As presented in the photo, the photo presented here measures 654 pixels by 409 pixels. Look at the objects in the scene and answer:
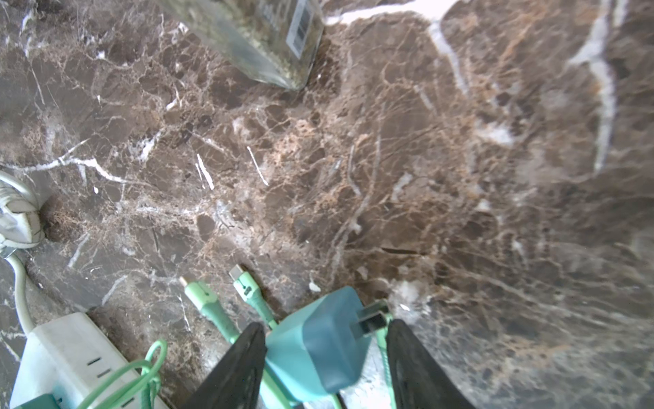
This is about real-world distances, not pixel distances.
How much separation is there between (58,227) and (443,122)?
327mm

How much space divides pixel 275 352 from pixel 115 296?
18.1 cm

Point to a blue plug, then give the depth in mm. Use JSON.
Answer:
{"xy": [319, 350], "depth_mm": 87}

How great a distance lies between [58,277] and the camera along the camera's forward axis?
0.697 feet

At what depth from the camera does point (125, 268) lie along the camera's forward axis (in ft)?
0.604

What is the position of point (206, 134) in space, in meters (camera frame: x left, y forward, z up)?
(0.082, 0.157, 0.044)

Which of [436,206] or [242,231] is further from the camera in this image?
[242,231]

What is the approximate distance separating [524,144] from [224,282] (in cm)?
18.0

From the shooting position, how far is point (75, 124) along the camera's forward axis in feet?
0.669

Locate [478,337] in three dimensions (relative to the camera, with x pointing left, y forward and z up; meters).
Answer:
(-0.071, 0.108, -0.059)

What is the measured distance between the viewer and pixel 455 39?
0.110 m

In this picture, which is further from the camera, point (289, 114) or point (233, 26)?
point (289, 114)

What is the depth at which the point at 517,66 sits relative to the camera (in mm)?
102

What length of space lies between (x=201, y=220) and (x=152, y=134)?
77 mm

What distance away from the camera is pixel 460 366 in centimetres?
11.0

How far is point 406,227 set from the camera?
0.117 meters

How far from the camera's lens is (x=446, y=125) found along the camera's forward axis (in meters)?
0.111

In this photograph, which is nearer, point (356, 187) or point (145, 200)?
point (356, 187)
